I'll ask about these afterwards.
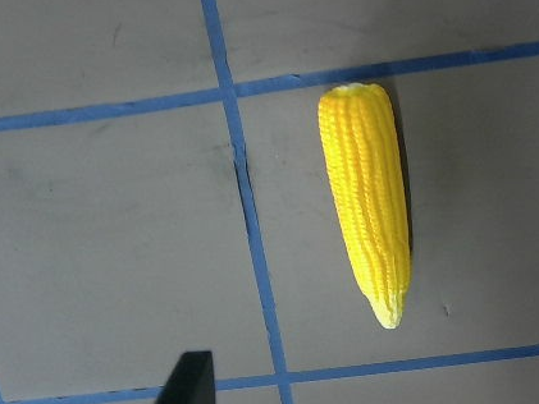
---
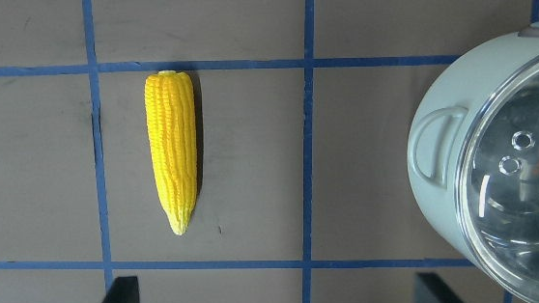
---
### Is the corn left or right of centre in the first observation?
Right.

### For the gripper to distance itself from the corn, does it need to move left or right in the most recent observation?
Right.

